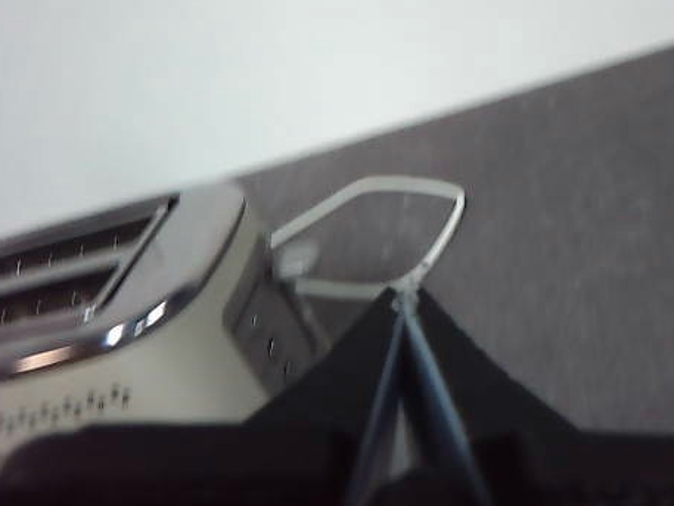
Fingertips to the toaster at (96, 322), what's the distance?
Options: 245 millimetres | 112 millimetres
245 millimetres

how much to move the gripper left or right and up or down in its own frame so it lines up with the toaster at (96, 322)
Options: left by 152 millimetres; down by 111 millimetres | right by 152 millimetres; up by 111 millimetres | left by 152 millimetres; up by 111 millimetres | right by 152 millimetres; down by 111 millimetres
left by 152 millimetres; down by 111 millimetres

